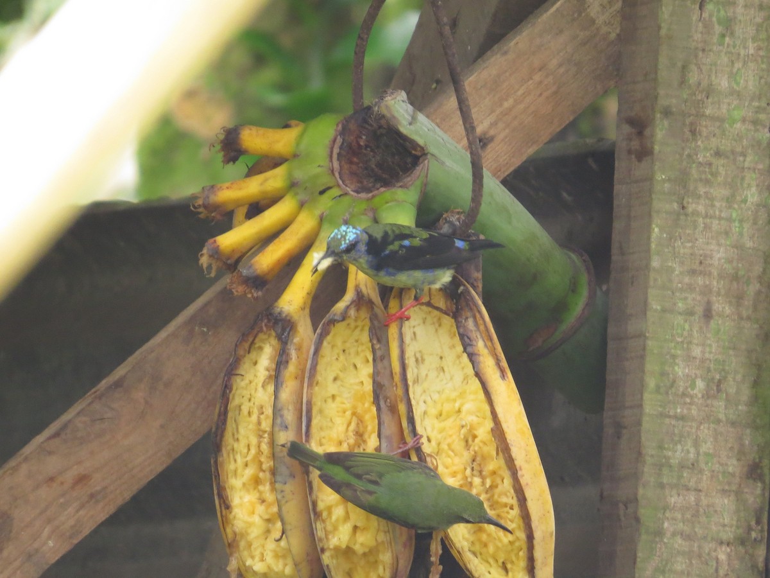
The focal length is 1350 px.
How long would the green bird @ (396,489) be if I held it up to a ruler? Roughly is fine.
It measures roughly 5 in.
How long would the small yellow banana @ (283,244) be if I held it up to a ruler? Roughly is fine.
It measures roughly 3 in.
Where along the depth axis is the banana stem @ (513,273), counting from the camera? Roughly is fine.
Estimated at 32 in.
